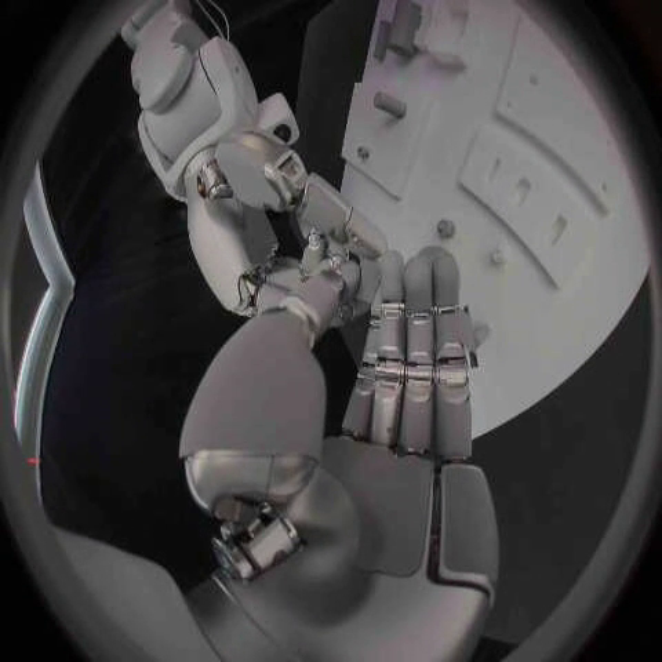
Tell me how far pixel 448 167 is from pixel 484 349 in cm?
14.9

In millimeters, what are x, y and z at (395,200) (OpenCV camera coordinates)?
(80, -134, 217)

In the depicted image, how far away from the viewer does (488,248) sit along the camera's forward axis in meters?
0.128

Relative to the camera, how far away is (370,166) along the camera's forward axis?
22.1 centimetres

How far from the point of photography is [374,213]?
25.8 cm

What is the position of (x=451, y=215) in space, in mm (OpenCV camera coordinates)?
(119, -91, 155)

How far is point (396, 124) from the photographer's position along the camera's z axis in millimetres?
162

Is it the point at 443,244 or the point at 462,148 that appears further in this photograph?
the point at 443,244

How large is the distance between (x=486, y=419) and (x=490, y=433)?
1.6 cm

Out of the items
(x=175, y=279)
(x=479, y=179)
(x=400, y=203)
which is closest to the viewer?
(x=479, y=179)

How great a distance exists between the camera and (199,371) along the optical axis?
0.653 metres

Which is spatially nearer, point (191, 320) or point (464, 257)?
point (464, 257)

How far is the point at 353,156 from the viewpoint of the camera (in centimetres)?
24.5

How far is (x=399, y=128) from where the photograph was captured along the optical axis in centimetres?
16.1

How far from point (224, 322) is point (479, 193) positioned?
95.5 centimetres

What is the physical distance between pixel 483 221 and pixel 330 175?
32.2 centimetres

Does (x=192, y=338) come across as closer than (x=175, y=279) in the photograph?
Yes

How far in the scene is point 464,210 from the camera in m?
0.141

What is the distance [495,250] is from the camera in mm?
122

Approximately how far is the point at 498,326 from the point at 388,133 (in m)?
0.213

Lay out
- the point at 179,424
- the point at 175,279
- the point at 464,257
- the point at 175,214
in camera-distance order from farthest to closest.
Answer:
the point at 175,214, the point at 175,279, the point at 179,424, the point at 464,257

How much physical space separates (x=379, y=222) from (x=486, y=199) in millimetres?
157

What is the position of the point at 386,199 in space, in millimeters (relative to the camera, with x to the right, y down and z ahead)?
(73, -142, 229)
